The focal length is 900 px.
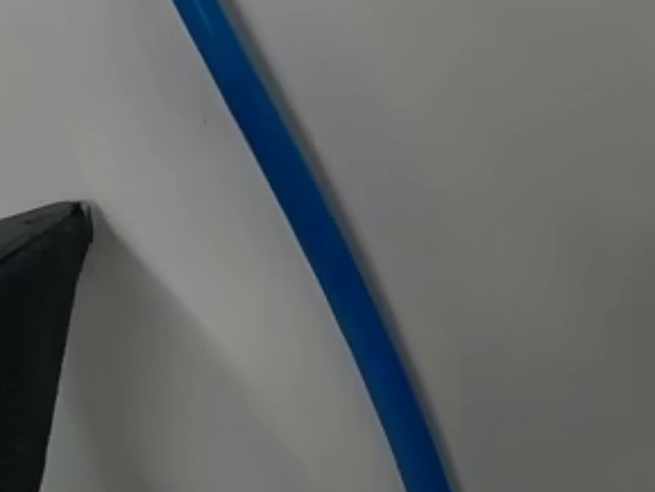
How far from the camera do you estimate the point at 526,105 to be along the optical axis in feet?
0.348

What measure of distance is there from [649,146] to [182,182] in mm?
56

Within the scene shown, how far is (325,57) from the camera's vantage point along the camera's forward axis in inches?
4.13

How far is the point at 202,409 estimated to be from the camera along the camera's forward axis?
10.8 centimetres

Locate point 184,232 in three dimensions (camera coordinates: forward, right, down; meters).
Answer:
(0.106, -0.017, -0.002)

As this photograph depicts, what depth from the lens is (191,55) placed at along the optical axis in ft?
0.340

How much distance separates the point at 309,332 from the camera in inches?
4.23

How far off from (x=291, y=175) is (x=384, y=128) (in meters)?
0.013

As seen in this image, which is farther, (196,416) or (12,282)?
(196,416)

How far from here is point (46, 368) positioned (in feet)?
0.290

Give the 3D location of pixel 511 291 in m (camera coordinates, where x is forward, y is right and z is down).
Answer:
(0.108, 0.022, 0.005)

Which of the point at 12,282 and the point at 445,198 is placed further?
the point at 445,198

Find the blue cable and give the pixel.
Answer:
(270, 146)

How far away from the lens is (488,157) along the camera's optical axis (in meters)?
0.106

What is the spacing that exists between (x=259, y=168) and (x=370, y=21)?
22 mm

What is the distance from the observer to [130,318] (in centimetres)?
10.6

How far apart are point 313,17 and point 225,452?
2.07 inches

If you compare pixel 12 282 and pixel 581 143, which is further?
pixel 581 143
